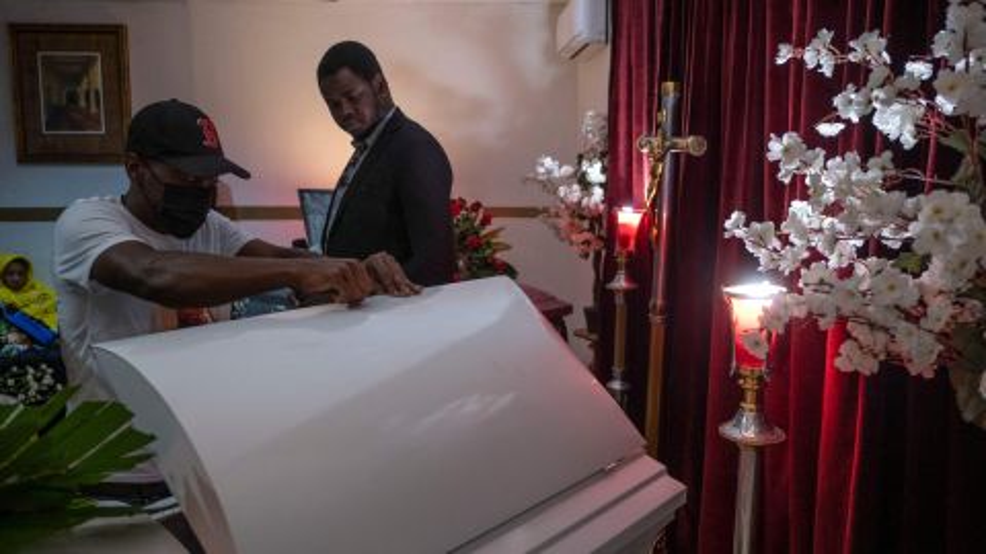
Prompt: Based on this photo, what's the distance between the black baseball cap @ 179,140 and the tall candle holder @ 621,300? Answer in a sentence.
Response: The distance separating the black baseball cap @ 179,140 and the tall candle holder @ 621,300 is roughly 1.95 m.

Prompt: Give the 3D distance separating the lit candle @ 748,319 and the floral arrangement @ 578,189. Answer in a sentence.
Response: Measured point to point, the lit candle @ 748,319 and the floral arrangement @ 578,189 are 1.79 m apart.

Prompt: How far from the camera would you say the black baseball cap is? Answer in a sentence.
Response: From the lens, the black baseball cap is about 1.93 m away.

Prompt: What's the camera depth reading for the tall candle holder @ 621,300? Answer in a sentence.
Response: From where the picture was taken, the tall candle holder @ 621,300 is about 3.50 m away.

